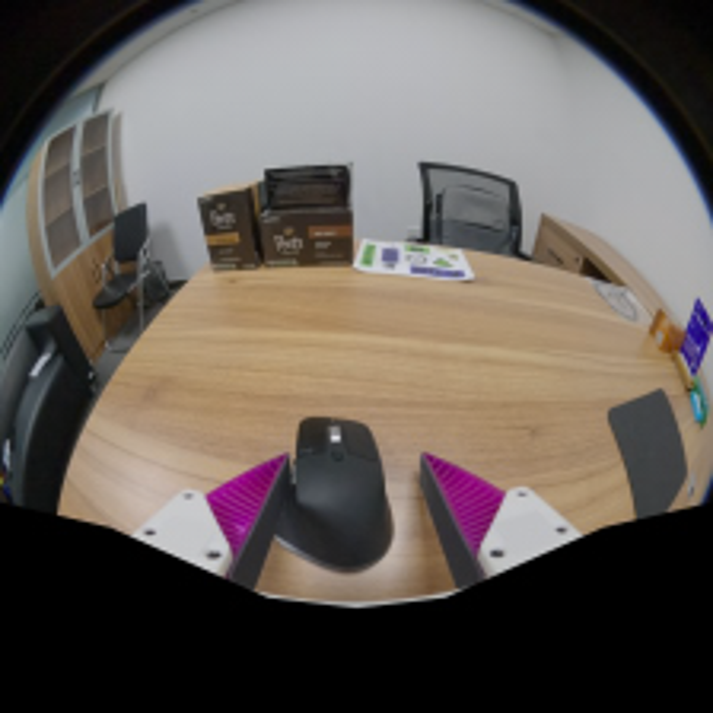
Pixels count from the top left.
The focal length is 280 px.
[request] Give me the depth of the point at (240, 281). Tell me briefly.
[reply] 41.4 centimeters from the camera.
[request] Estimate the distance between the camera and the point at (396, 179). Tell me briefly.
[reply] The camera is 132.9 centimeters from the point at (396, 179).
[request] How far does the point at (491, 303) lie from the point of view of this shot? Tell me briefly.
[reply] The camera is 37.4 centimeters from the point at (491, 303).
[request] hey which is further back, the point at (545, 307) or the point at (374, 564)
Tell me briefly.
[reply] The more distant is the point at (545, 307).
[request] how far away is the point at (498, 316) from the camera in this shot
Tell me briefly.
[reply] Roughly 35.3 centimeters.
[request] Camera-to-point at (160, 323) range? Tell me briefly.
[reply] 34.2 centimeters, roughly.
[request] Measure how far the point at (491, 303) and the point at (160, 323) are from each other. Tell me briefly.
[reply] The distance is about 49.8 centimeters.
